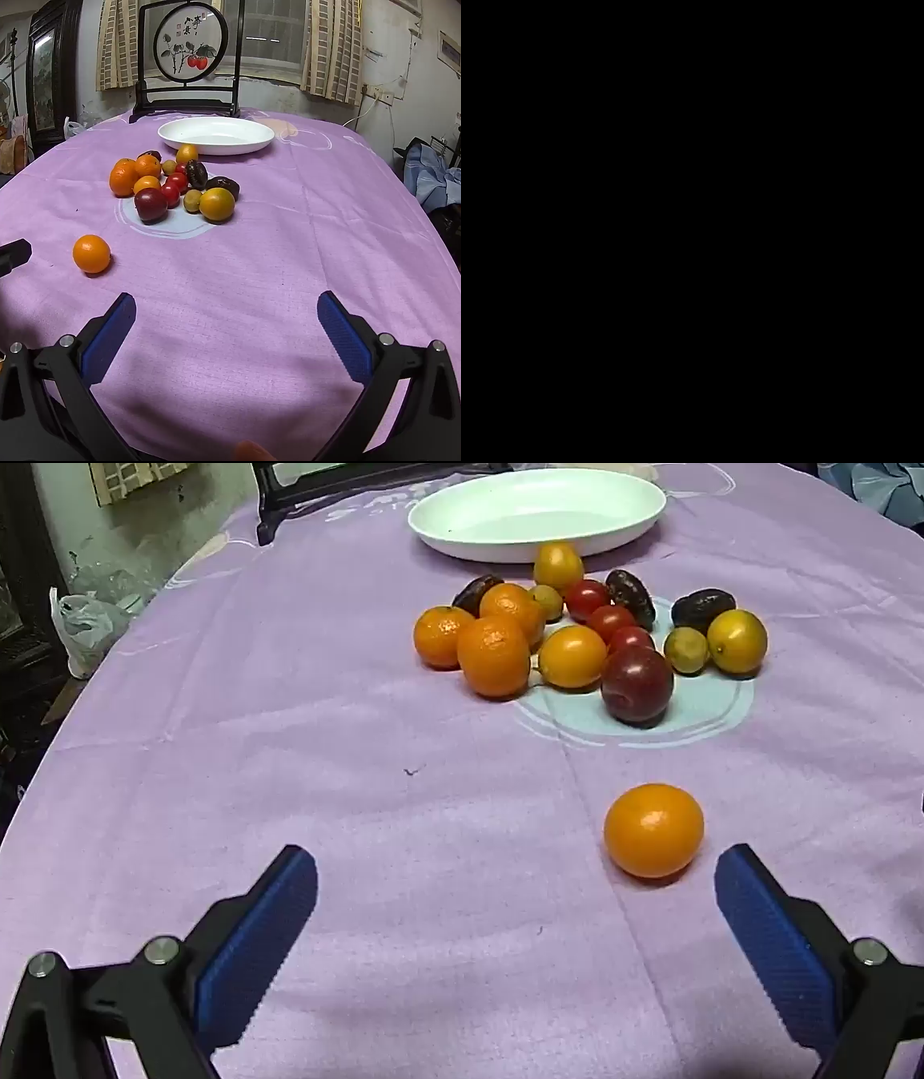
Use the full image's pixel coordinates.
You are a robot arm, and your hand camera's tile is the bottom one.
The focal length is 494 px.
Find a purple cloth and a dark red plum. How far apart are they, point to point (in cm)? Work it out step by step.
Purple cloth: pixel (355, 760), depth: about 25.2 cm
Dark red plum: pixel (636, 683), depth: about 23.5 cm
Difference across the image: about 15.0 cm
Depth difference = 25.2 - 23.5 = 1.7 cm
Total distance = sqrt(difference across the image^2 + depth difference^2) = sqrt(15.0^2 + 1.7^2) = 15.1 cm
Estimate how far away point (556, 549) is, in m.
0.35
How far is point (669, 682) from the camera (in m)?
0.24
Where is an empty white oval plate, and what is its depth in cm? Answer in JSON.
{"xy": [539, 513], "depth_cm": 50.4}
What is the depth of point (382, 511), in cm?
55.0
